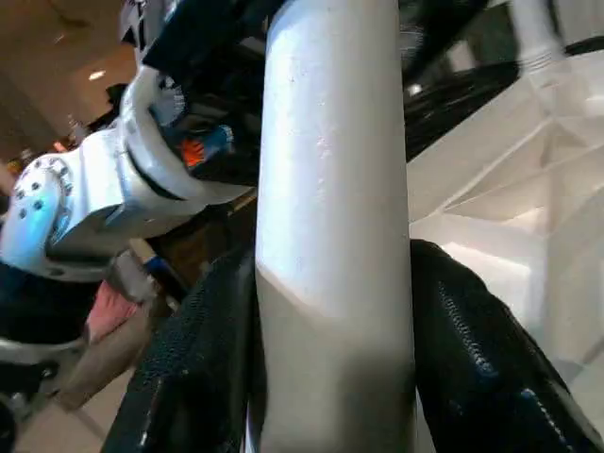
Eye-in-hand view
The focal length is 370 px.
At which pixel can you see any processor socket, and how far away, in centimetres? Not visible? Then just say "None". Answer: None
Find a leg. Give the pixel, then the depth in centimetres. Not visible? Then just say "None". Answer: 334,235, 8.3 centimeters
Quick one: depth of pixel 393,13? Use centimetres. Answer: approximately 9.8 centimeters
